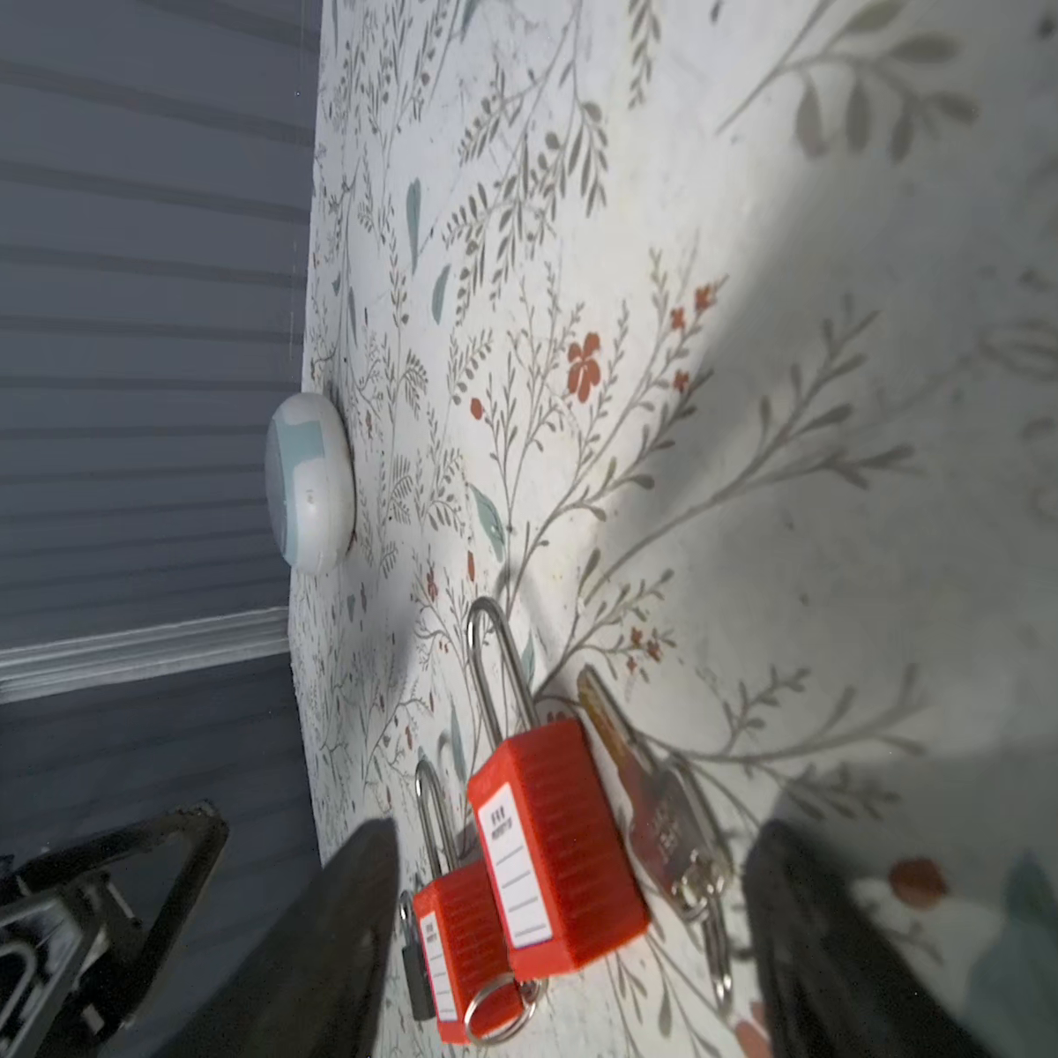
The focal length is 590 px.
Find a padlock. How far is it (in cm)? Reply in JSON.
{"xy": [572, 909], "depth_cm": 12.4}
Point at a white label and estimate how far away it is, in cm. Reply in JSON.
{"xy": [502, 824], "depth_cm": 14.5}
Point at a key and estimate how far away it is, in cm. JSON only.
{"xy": [678, 846], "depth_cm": 11.8}
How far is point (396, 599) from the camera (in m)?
0.297
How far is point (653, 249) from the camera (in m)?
0.109
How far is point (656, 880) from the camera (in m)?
0.126
